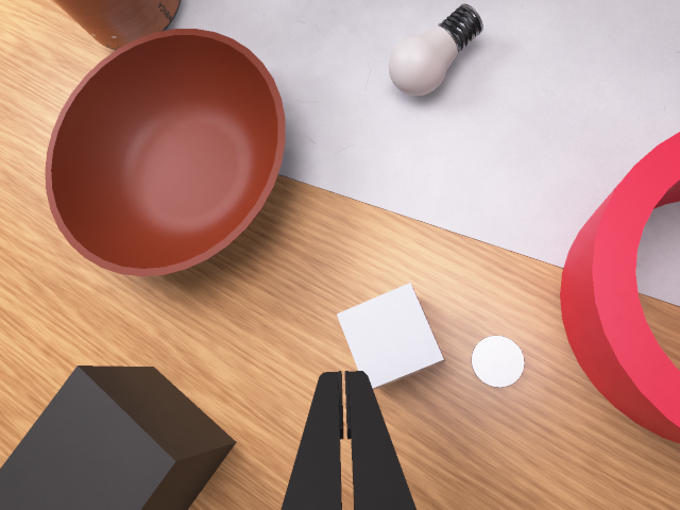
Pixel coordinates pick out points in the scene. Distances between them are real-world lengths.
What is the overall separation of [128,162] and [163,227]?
3.8 centimetres

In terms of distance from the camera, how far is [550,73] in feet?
0.688

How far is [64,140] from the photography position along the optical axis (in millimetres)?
223

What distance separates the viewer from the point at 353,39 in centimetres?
23.3

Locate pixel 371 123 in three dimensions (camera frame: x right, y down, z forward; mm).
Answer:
(13, -56, 222)

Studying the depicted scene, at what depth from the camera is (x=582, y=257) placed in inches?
6.29

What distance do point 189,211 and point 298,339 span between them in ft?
0.243

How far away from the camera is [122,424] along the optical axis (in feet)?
0.552

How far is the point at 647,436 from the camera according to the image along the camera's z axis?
17.6 cm

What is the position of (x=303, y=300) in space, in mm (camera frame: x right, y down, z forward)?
(-15, 19, 213)

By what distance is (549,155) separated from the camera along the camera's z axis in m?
0.203

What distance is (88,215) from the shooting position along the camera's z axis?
0.724ft

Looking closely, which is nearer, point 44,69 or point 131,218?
point 131,218

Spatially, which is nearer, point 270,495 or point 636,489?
point 636,489

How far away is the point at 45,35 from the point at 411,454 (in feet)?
0.905

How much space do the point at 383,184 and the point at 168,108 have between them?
0.349 ft

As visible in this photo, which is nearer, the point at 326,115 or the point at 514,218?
the point at 514,218
